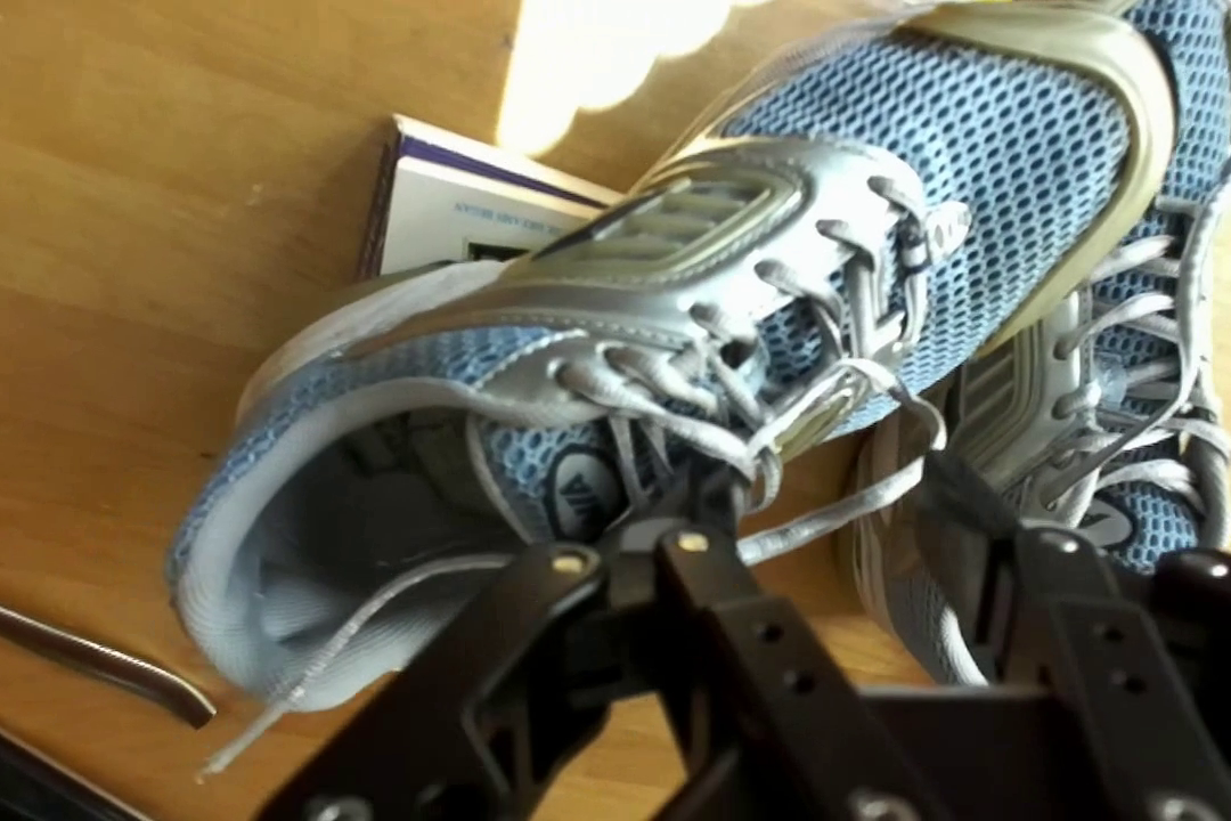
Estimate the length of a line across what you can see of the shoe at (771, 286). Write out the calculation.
Actual size ≈ 23.4 cm
Opposite edges: (182, 622), (1161, 64)
Size in pixels = √((1161 − 182)² + (622 − 64)²) = 1127 px
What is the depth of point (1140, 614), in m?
0.100
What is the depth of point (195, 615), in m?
0.162
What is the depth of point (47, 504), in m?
0.313
